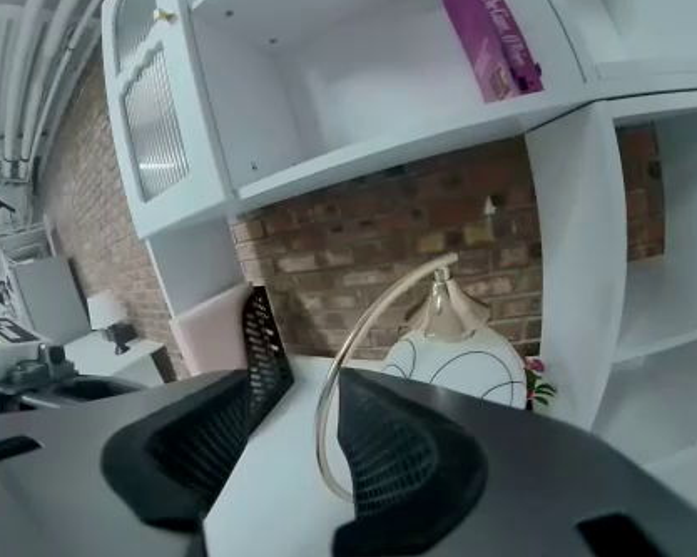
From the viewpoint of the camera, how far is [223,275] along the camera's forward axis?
0.60 meters

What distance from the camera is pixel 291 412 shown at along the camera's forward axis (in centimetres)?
61.1

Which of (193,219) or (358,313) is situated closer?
(193,219)

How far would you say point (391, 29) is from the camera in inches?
13.59

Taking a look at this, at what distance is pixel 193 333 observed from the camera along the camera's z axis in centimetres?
44.7

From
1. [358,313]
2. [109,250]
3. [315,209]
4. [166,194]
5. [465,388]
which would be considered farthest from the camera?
[109,250]

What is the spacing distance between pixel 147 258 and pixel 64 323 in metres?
1.61

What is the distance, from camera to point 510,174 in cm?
45.7

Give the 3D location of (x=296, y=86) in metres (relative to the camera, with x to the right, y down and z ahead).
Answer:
(-0.094, -0.405, 0.434)

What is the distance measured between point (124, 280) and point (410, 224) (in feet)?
5.09

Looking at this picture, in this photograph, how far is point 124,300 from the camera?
3.945 feet

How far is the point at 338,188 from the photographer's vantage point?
0.57 metres

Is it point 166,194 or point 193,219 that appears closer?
point 166,194

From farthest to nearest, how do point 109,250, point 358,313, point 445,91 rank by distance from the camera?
point 109,250
point 358,313
point 445,91

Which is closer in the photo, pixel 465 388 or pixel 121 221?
pixel 465 388

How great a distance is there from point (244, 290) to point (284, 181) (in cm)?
40.4

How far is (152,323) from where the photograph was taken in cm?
114.0

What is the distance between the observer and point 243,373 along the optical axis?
96mm

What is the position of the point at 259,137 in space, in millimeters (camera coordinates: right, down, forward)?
(-140, -232, 358)

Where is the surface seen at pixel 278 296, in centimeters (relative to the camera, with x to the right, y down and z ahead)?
(-21.3, 5.9, 75.4)

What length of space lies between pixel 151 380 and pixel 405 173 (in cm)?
153.8

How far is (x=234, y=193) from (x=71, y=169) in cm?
207.0

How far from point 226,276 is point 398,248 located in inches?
17.41
